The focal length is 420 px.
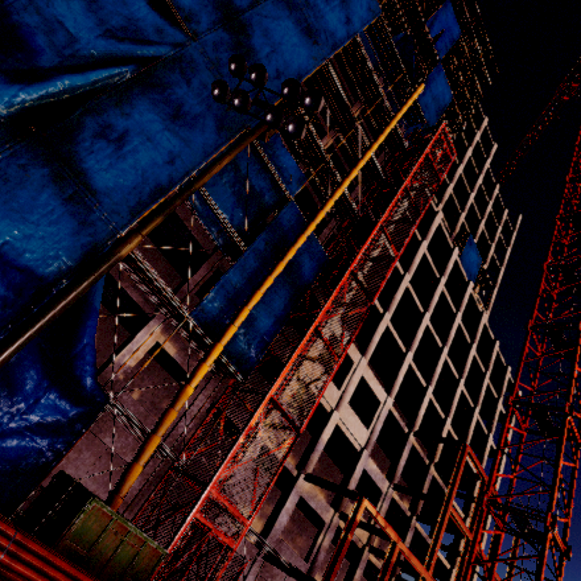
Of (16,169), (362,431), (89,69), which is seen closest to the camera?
(16,169)

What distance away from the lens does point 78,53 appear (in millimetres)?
13404

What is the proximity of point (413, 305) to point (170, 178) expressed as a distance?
23026 mm

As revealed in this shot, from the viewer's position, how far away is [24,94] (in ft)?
39.6

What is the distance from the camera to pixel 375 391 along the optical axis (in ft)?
92.9

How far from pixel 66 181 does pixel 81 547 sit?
34.2 feet

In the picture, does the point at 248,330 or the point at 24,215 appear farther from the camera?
the point at 248,330

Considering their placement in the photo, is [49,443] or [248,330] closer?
[49,443]

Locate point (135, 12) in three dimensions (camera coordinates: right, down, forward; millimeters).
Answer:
(-5678, -10192, 14702)

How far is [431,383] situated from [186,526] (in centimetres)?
2327

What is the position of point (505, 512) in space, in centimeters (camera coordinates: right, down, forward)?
(966, 995, 1998)

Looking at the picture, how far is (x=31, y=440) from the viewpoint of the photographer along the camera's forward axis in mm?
12487

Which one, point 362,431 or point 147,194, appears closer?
point 147,194

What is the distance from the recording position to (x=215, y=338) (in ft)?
54.9

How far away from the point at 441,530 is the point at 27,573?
2406cm

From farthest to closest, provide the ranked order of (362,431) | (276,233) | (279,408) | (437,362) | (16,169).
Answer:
(437,362), (362,431), (276,233), (279,408), (16,169)

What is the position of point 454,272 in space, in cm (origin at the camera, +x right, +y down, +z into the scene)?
(1518, -178, 3941)

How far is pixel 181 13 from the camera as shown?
1640 centimetres

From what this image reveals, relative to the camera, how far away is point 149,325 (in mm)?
17127

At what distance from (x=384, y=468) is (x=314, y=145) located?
1050 inches

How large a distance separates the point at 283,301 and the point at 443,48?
37604 mm

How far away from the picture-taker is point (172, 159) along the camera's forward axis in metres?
16.0

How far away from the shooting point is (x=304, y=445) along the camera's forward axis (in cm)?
2919
